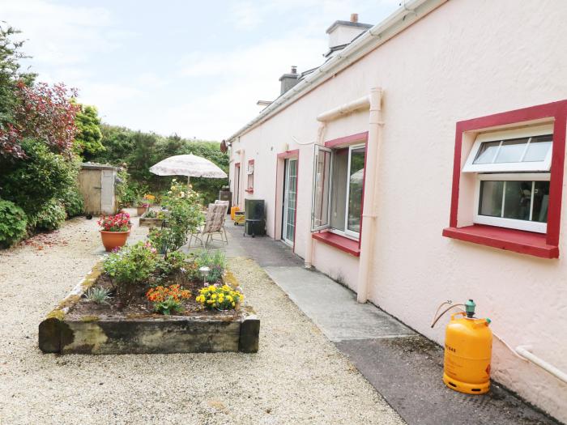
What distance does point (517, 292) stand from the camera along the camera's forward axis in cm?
304

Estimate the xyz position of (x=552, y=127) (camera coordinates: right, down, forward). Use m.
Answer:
(1.89, -0.60, 2.97)

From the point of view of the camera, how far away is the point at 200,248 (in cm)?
883

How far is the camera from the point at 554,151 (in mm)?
2779

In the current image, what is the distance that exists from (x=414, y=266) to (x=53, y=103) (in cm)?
941

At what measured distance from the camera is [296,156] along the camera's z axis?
9.38m

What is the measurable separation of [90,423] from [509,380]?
2890mm

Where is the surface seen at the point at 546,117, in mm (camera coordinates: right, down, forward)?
(1783, -643, 2857)

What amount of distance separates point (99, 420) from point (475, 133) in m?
3.60

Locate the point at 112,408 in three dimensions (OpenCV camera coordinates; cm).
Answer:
(-112, 128, 276)

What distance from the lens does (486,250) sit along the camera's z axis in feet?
11.1

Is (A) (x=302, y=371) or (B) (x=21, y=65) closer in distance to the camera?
(A) (x=302, y=371)

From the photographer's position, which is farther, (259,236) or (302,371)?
(259,236)

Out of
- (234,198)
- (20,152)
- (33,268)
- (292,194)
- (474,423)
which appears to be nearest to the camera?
(474,423)

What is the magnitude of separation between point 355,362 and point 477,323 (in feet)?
3.53

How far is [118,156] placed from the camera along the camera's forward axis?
71.1ft

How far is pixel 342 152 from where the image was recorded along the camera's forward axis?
6965 mm

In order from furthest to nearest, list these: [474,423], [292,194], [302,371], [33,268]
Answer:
[292,194] > [33,268] > [302,371] > [474,423]

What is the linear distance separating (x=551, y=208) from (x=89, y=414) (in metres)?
3.28

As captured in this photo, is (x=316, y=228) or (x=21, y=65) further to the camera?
(x=21, y=65)

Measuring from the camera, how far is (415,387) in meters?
3.17

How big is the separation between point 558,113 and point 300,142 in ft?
20.1

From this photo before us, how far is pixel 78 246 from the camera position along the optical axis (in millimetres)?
8719
